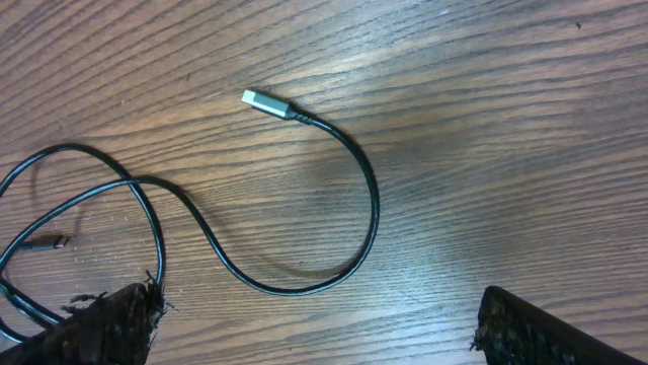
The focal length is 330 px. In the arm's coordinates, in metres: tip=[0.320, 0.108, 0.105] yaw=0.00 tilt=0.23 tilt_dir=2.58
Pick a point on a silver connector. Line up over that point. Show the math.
Silver connector: at (268, 104)
Where the gripper would land: (357, 182)
Offset right in the picture ≈ -0.053 m
Offset up in the picture ≈ 0.046 m
Picture right, in the arm's axes = (cos(yaw), sin(yaw)) = (cos(0.00), sin(0.00)) = (1.000, 0.000)
Picture up, in the arm's axes = (-sin(yaw), cos(yaw)) = (0.000, 1.000)
Move = offset right * picture right + offset up * picture up = -0.053 * (1.000, 0.000) + 0.046 * (0.000, 1.000) = (-0.053, 0.046) m
New position = tip + move = (0.320, 0.108) + (-0.053, 0.046) = (0.267, 0.154) m
Length of the move = sqrt((-0.053)^2 + 0.046^2) = 0.070 m
Lined up to begin with (within 0.02 m)? 0.070 >= 0.02, so no
